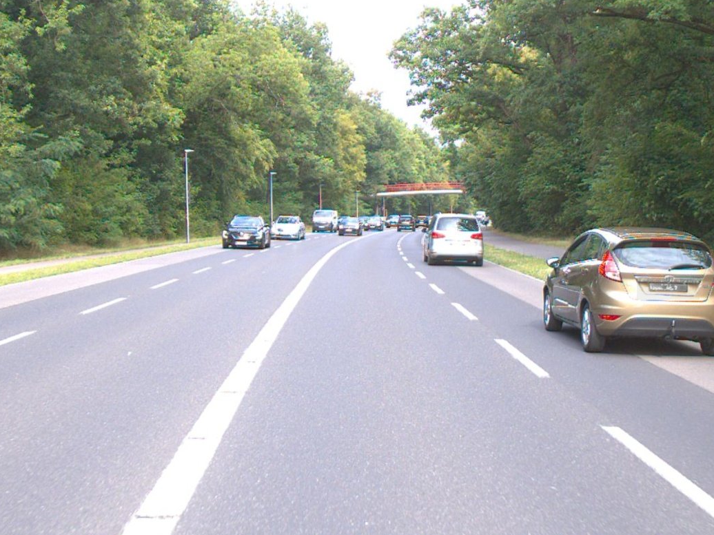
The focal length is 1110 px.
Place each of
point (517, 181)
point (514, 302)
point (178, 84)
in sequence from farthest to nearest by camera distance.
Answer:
point (517, 181), point (178, 84), point (514, 302)

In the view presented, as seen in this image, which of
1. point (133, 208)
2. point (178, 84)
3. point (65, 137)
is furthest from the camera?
point (178, 84)

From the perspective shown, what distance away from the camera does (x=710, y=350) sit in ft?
44.5

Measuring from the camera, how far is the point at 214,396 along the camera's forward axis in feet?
31.0

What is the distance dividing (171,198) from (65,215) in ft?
70.1

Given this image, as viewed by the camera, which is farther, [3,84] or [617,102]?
[617,102]

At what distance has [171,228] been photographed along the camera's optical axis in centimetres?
7098

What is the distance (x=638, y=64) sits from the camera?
137ft

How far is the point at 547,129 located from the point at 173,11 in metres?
26.8

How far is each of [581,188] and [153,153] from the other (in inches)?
1013

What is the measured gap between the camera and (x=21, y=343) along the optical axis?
42.9ft

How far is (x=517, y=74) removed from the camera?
7390cm

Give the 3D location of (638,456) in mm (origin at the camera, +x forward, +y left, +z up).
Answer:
(7345, -1844, -1176)

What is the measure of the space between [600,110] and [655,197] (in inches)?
159

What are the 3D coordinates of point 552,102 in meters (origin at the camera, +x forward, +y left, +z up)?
(64.62, -11.41, 9.16)

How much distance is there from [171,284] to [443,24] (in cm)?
5165

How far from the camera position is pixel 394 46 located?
243 ft

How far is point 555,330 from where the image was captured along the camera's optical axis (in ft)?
51.5

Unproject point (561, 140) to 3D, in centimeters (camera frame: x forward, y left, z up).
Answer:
(7236, -1334, 791)

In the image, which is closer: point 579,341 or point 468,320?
point 579,341

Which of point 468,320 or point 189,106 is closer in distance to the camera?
point 468,320

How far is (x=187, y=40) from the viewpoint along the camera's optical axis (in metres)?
77.1

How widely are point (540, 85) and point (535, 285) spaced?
1614 inches
